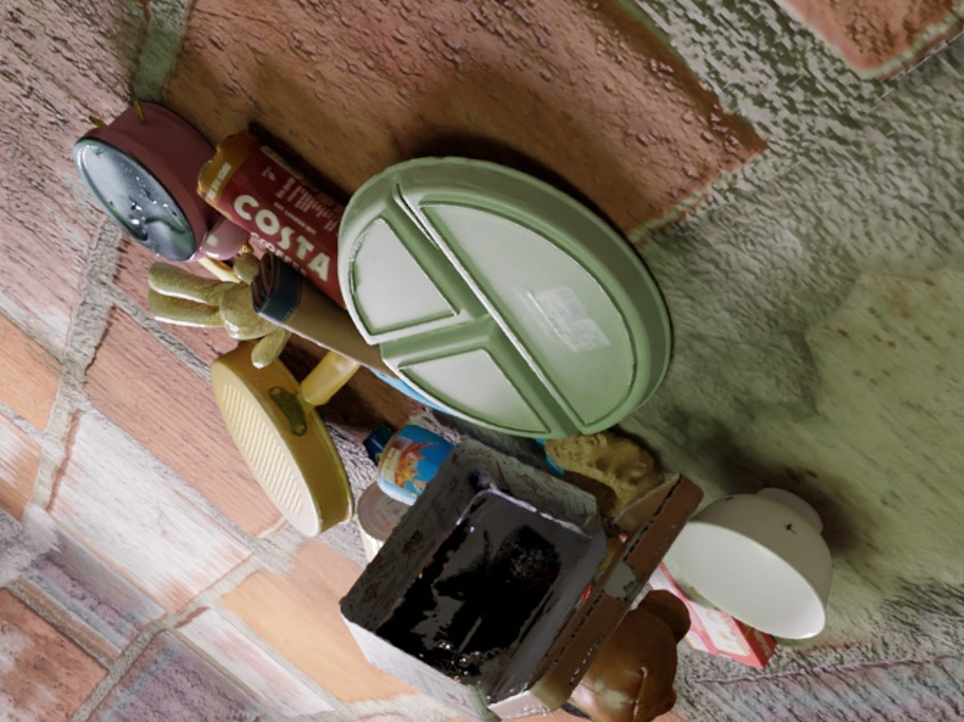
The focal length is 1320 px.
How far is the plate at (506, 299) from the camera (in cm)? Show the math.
Edges: (341, 297), (664, 297)
True size ≈ 20.6 cm
Size in the image = 664 − 341 = 323 px
Depth = focal length × true size / size in the image = 1320 × 20.6 / 323 = 84.2 cm
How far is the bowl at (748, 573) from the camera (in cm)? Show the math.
Edges: (663, 564), (832, 564)
True size ≈ 11.3 cm
Size in the image = 832 − 663 = 169 px
Depth = focal length × true size / size in the image = 1320 × 11.3 / 169 = 88.3 cm
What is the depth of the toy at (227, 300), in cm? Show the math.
Edges: (149, 267), (290, 334)
True size ≈ 12.1 cm
Size in the image = √((290 − 149)² + (334 − 267)²) = 156 px
Depth = focal length × true size / size in the image = 1320 × 12.1 / 156 = 102.4 cm
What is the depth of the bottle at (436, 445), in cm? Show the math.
Edges: (360, 542), (597, 498)
True size ≈ 19.8 cm
Size in the image = √((597 − 360)² + (542 − 498)²) = 241 px
Depth = focal length × true size / size in the image = 1320 × 19.8 / 241 = 108.4 cm
